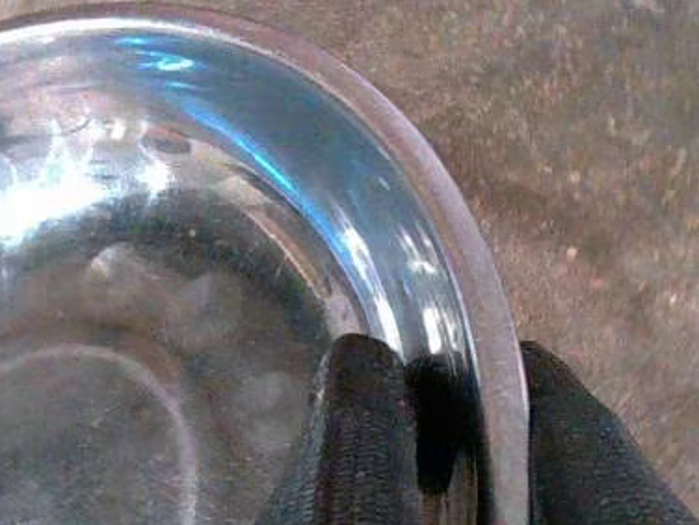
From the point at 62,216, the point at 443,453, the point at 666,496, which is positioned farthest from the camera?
the point at 62,216

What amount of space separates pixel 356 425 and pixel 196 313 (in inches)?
2.85

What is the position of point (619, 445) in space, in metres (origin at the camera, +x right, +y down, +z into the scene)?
(0.026, 0.018, 0.071)

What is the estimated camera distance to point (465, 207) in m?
0.094

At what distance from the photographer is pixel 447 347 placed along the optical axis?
9.0cm

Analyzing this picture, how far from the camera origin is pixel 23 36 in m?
0.138

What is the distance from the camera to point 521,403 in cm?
7.6

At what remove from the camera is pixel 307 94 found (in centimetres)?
11.5

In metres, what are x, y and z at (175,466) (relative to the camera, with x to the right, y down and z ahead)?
(-0.029, 0.034, 0.125)

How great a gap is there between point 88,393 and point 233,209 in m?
0.043

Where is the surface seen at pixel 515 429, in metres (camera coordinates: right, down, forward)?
(0.017, 0.017, 0.074)

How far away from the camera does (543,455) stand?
2.82 inches

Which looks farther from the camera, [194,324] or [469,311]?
[194,324]

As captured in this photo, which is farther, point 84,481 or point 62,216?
point 62,216

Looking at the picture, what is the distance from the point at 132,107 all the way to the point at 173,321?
0.131 feet

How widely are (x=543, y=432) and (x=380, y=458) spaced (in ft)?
0.056

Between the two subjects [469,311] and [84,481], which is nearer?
[469,311]

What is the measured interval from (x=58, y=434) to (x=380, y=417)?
8.2 centimetres

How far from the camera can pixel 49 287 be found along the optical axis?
0.151 metres

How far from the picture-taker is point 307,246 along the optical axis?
132mm

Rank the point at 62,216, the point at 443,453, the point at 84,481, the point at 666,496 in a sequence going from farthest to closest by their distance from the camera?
the point at 62,216 → the point at 84,481 → the point at 443,453 → the point at 666,496

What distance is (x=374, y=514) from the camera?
0.210ft
